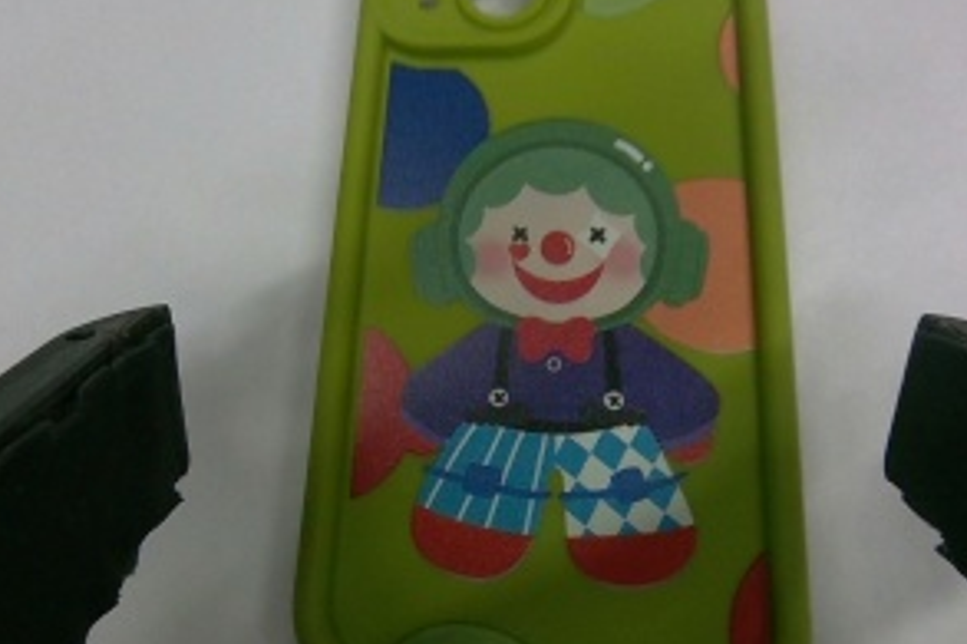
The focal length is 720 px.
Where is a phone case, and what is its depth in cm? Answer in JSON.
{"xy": [552, 549], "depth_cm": 10.7}
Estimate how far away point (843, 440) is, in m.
0.12
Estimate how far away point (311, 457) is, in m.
0.12
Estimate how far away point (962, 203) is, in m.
0.13
